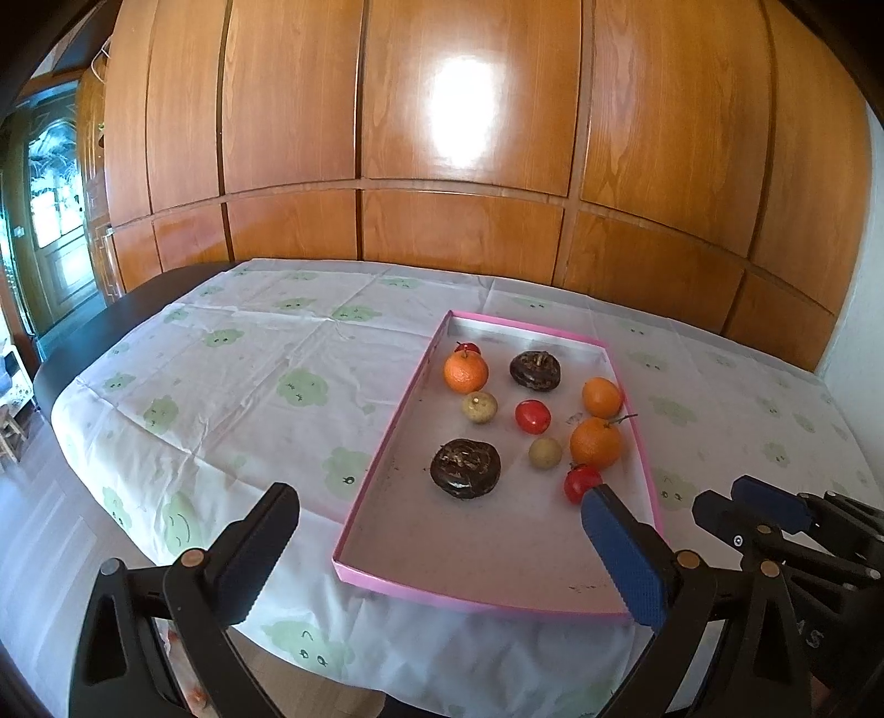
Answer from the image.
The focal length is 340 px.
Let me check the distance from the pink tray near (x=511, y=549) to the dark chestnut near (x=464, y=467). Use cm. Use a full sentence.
As the crow flies, the pink tray near (x=511, y=549) to the dark chestnut near (x=464, y=467) is 6 cm.

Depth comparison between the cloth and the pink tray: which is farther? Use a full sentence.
In terms of distance to the camera, between the cloth and the pink tray the larger belongs to the cloth.

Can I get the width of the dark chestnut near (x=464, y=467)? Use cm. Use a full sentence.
The breadth of the dark chestnut near (x=464, y=467) is about 4 cm.

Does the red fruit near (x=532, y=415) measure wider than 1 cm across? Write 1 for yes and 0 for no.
1

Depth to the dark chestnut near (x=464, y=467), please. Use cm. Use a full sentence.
The photo places the dark chestnut near (x=464, y=467) at a depth of 21 cm.

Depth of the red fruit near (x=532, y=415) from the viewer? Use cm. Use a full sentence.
The camera sees the red fruit near (x=532, y=415) at a depth of 26 cm.

